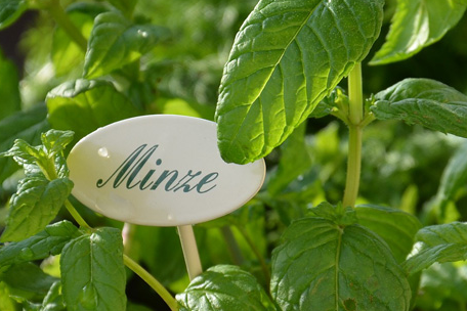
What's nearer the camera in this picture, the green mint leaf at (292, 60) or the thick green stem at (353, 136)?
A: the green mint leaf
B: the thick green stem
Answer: A
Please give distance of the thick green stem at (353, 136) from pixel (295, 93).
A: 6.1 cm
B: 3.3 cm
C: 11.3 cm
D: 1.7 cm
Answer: A
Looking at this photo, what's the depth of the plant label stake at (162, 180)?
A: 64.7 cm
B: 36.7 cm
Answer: B
